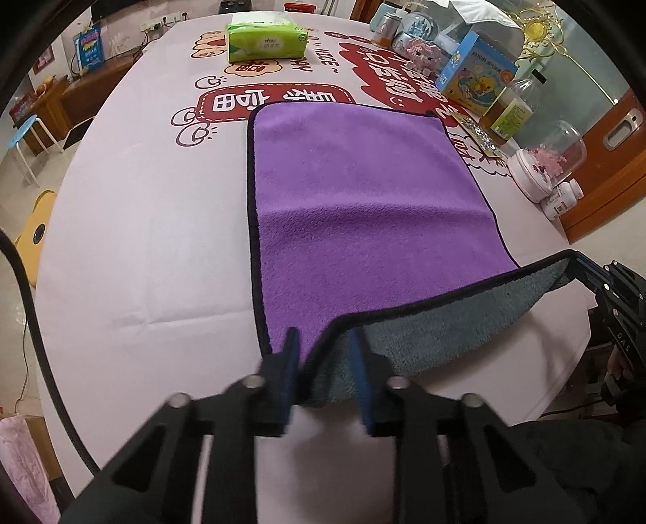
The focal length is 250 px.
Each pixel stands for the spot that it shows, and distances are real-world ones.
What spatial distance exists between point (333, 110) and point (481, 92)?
38.5 centimetres

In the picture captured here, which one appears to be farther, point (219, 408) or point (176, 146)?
point (176, 146)

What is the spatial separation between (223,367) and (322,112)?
288 millimetres

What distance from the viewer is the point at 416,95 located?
346mm

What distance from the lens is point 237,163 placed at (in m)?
0.214

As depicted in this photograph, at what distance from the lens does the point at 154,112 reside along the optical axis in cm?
21.9

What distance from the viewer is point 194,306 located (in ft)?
0.543

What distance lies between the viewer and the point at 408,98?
0.334 meters

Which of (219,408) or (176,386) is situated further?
(176,386)

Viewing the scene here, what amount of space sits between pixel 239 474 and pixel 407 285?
0.619ft

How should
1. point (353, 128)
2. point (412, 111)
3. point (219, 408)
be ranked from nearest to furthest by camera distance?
point (219, 408)
point (353, 128)
point (412, 111)

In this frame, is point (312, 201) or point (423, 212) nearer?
point (312, 201)

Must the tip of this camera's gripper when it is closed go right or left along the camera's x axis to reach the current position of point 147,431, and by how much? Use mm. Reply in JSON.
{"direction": "left", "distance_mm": 54}

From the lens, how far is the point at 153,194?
18.5 cm

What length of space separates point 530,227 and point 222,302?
45.0cm

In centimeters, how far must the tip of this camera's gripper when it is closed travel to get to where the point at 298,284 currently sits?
6.1

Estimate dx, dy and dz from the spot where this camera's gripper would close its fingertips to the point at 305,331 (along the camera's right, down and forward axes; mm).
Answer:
(-11, 6, 43)

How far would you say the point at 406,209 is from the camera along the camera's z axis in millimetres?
217

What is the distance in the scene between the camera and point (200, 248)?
18.1 cm

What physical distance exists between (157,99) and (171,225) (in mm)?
237

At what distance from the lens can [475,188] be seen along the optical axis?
27.5cm

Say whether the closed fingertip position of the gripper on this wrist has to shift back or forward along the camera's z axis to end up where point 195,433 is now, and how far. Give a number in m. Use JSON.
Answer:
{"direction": "back", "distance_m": 0.069}

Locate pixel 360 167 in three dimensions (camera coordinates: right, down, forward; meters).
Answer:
(0.040, -0.108, 0.236)

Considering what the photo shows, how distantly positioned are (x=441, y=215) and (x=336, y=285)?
0.140 metres

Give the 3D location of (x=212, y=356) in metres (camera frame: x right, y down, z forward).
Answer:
(-0.078, 0.059, 0.158)

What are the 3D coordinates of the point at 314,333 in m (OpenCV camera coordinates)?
(-0.005, 0.043, 0.174)

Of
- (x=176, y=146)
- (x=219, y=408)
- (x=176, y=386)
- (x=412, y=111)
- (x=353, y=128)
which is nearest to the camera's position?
(x=219, y=408)
